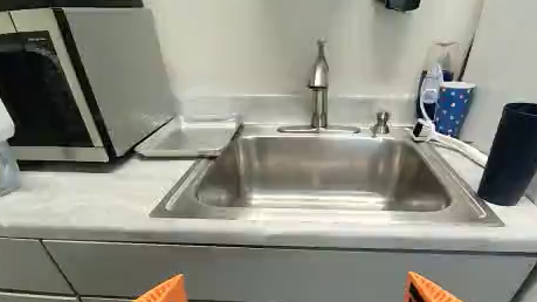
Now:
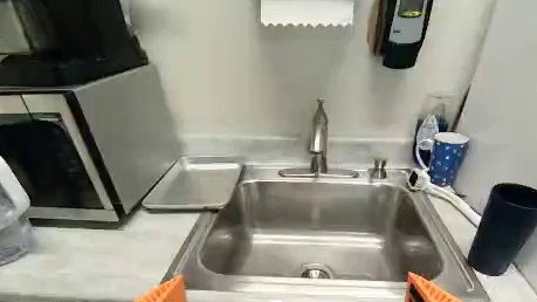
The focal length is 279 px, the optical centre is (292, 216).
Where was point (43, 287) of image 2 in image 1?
[26, 218]
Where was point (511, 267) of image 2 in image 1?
[524, 199]
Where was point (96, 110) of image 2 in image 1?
[86, 37]
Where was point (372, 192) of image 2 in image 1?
[375, 147]
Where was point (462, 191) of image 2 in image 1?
[470, 139]
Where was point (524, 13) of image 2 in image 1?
out of view
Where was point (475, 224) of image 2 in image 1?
[484, 165]
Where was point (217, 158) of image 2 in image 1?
[214, 118]
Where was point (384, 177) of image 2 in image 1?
[387, 132]
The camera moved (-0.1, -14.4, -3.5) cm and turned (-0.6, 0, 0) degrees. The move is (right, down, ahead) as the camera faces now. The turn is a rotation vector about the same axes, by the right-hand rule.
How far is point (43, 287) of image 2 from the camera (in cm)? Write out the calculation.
In image 1: (26, 218)
Lens distortion: small
Without the rotation = (26, 218) rotated by (0.6, 0, 0) degrees = (26, 215)
Disparity in y = 215 - 287 = -72 px
Pixels from centre = 215 - 216 = -1 px
Depth = (focal length * move down - pixels from centre * move ahead) / disparity = (279 * (-14.4) - (-1) * (-3.5)) / (-72) = (-4017.6 - 3.5) / (-72) = -4021.1 / (-72) = 55.8 cm
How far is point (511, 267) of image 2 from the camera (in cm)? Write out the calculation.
In image 1: (524, 199)
Lens distortion: small
Without the rotation = (524, 199) rotated by (0.6, 0, 0) degrees = (524, 196)
Disparity in y = 196 - 267 = -71 px
Pixels from centre = 196 - 216 = -20 px
Depth = (focal length * move down - pixels from centre * move ahead) / disparity = (279 * (-14.4) - (-20) * (-3.5)) / (-71) = (-4017.6 - 70) / (-71) = -4087.6 / (-71) = 57.6 cm
